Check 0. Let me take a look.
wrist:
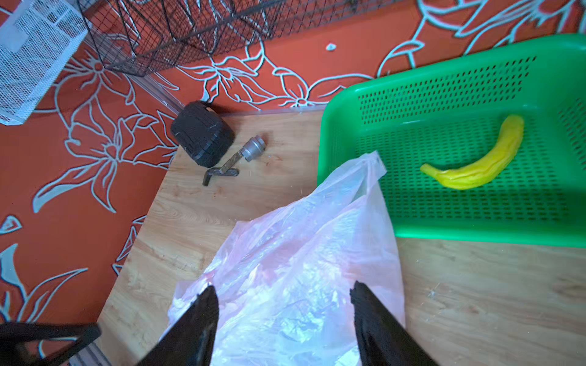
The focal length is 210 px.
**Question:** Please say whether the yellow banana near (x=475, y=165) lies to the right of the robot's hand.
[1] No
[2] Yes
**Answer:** 2

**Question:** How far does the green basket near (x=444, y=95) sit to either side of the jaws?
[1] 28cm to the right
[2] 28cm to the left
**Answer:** 1

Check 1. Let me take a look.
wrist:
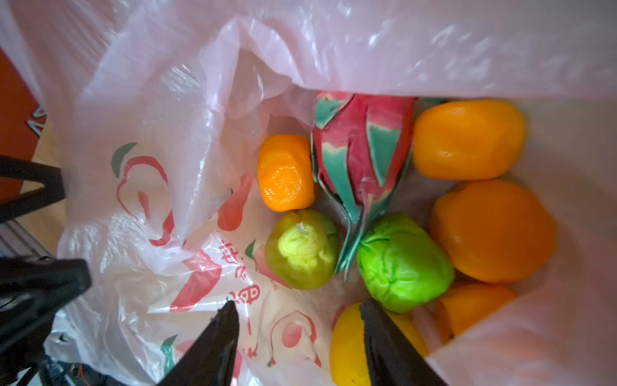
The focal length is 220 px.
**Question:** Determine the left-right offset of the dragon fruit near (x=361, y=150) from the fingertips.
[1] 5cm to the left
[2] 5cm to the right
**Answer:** 2

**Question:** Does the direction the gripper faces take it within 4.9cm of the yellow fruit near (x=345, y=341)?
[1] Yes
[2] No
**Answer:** 2

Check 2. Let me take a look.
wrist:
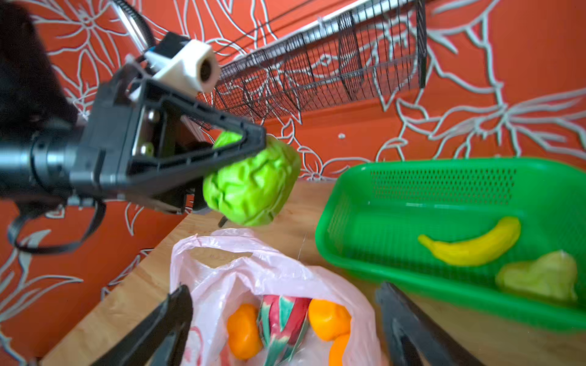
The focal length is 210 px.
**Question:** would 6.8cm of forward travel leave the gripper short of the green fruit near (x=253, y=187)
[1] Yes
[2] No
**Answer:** 2

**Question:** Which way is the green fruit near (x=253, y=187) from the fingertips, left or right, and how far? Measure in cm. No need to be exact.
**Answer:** 2cm to the left.

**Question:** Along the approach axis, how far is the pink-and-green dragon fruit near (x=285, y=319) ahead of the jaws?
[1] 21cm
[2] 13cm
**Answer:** 2

